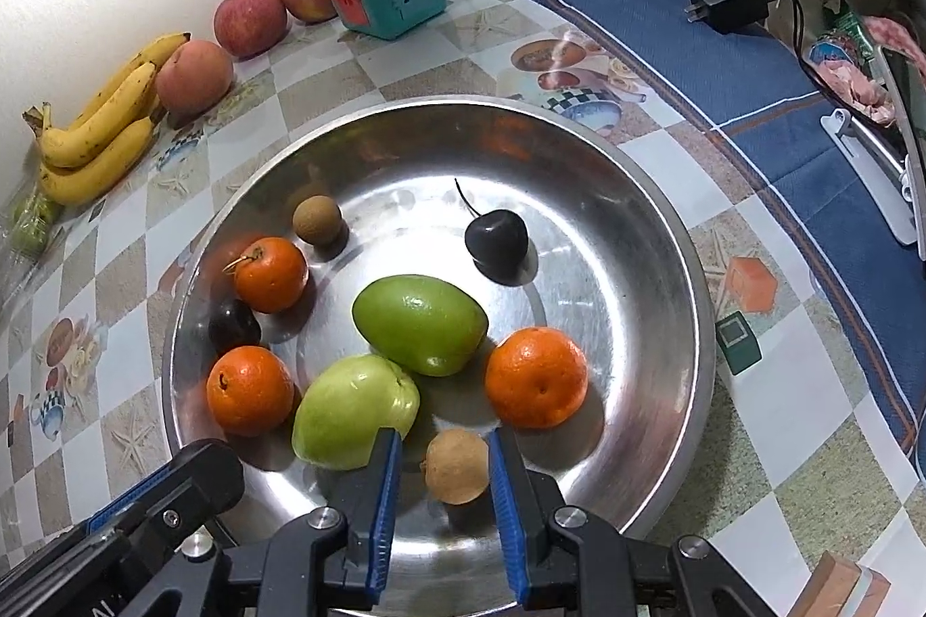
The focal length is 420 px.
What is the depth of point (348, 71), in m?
0.257
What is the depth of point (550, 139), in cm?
17.1
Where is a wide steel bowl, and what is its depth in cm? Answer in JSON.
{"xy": [667, 275], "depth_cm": 14.2}
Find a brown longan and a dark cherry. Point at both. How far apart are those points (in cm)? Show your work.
Brown longan: pixel (316, 219), depth ≈ 19.0 cm
Dark cherry: pixel (496, 245), depth ≈ 17.0 cm
Offset in the image plane ≈ 8.5 cm
Depth offset = 19.0 - 17.0 = 2.0 cm
Distance = √(offset in the image plane² + depth offset²) = √(8.5² + 2.0²) = 8.7 cm
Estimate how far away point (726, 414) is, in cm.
14.2
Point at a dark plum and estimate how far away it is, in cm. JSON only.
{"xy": [234, 324], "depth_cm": 17.4}
